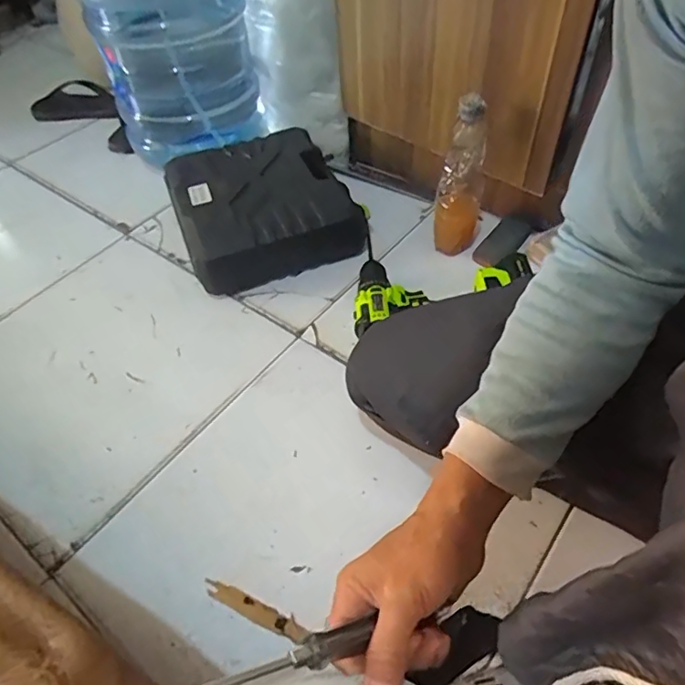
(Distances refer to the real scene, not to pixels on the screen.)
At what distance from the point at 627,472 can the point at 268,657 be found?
0.362 m

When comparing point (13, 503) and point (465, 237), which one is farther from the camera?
point (465, 237)

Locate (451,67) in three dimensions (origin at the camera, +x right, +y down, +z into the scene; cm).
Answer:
(15.0, -37.8, 72.4)

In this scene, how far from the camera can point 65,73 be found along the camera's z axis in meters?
1.554

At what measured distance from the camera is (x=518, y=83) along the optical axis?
664 millimetres

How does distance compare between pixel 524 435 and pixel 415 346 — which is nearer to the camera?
pixel 524 435

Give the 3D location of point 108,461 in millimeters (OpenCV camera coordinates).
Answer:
(-279, 142, 626)

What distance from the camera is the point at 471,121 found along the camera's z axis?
674mm

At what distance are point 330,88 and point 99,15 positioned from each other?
0.377 meters

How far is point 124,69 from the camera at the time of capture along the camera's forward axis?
0.849m

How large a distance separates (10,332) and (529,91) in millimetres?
770

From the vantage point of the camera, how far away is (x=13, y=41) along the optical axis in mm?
1259

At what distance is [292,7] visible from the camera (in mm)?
905

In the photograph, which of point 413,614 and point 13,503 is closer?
point 413,614

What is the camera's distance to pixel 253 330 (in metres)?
0.742

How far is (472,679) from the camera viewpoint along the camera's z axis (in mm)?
453

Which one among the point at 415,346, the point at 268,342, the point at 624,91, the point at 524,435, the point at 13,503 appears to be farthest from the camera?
the point at 268,342

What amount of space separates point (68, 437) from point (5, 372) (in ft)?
0.472

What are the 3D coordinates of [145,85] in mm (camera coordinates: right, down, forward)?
(-324, -423, 867)

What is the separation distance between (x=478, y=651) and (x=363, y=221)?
575 millimetres

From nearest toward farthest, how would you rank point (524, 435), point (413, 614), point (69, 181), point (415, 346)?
point (413, 614) < point (524, 435) < point (415, 346) < point (69, 181)

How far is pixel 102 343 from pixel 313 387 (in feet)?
1.027

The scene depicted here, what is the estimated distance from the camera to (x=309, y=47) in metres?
1.002
